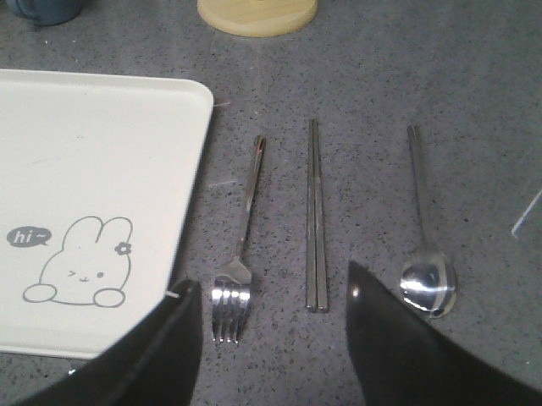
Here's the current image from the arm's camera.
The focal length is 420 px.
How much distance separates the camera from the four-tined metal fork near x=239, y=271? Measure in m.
Around 0.284 m
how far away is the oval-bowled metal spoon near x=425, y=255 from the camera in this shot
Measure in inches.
Around 11.7 in
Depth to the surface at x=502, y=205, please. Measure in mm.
Around 327 mm
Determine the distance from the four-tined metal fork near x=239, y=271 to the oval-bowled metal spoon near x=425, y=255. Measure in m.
Around 0.132 m
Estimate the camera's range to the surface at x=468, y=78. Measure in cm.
Around 43.1 cm
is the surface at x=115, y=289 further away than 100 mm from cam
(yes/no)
Yes
